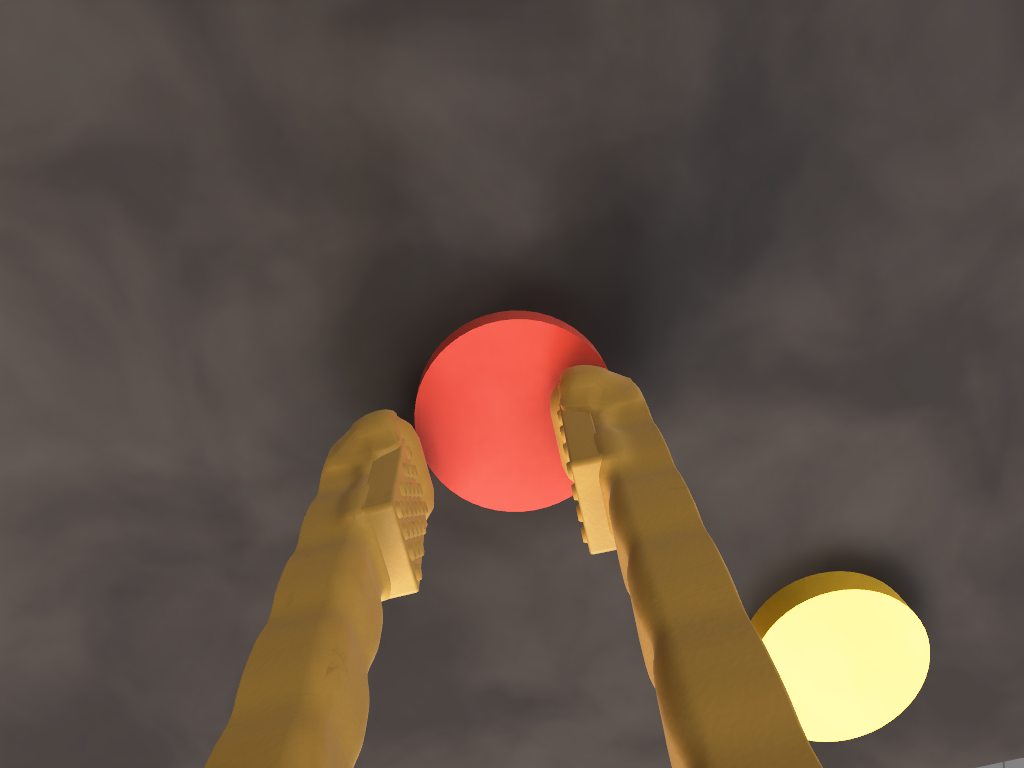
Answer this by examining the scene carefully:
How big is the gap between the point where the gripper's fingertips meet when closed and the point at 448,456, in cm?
1.1

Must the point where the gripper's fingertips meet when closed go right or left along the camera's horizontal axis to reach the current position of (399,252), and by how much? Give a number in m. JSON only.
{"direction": "left", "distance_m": 0.019}

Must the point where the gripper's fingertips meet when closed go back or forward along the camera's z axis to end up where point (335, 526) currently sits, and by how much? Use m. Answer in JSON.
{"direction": "back", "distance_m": 0.036}

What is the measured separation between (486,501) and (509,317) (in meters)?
0.042

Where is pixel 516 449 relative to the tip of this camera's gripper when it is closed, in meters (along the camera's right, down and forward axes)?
(0.005, 0.001, 0.005)

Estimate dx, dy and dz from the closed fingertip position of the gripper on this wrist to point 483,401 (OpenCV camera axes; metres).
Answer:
(-0.002, -0.010, 0.001)

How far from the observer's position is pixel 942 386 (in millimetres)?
186

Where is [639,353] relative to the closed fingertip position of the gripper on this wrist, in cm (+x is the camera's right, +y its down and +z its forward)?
(3.3, -2.0, 0.7)

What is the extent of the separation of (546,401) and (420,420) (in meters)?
0.027

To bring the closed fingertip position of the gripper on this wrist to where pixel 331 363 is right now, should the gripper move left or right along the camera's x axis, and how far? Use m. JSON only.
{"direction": "left", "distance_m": 0.035}

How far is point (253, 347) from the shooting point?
6.94 inches

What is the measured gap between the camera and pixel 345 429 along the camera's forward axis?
0.183m

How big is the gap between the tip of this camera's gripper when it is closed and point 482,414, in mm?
8

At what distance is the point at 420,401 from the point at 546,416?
27 mm

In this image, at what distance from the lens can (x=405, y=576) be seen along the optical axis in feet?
0.462

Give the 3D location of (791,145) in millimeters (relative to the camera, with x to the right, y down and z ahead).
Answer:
(57, -49, 168)

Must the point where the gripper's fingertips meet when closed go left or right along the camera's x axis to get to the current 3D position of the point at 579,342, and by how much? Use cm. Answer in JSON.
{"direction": "right", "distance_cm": 1.9}

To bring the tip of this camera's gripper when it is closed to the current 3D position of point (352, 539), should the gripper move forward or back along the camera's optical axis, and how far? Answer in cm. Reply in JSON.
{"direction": "back", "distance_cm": 4.1}

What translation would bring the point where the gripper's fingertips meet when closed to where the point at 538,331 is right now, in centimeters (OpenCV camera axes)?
(1.0, -2.5, -0.3)

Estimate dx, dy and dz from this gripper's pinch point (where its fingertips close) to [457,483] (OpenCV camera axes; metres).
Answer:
(-0.008, 0.008, 0.007)
